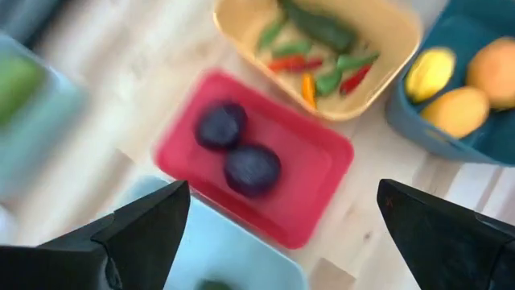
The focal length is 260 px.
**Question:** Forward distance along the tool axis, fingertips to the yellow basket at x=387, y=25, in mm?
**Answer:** Roughly 229 millimetres.

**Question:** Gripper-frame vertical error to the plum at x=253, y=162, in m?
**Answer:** Down 0.058 metres.

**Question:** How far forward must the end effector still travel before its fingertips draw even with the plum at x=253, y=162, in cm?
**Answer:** Roughly 17.0 centimetres.

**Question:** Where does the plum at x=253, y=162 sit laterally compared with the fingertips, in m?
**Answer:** Left 0.019 metres.

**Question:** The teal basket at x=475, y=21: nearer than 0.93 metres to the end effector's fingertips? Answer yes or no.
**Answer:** Yes.

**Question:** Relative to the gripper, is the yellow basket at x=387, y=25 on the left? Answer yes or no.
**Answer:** No.

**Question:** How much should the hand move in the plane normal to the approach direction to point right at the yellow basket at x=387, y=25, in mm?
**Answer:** Right 135 millimetres, then up 86 millimetres.

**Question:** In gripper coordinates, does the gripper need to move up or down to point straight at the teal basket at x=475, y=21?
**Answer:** Up.

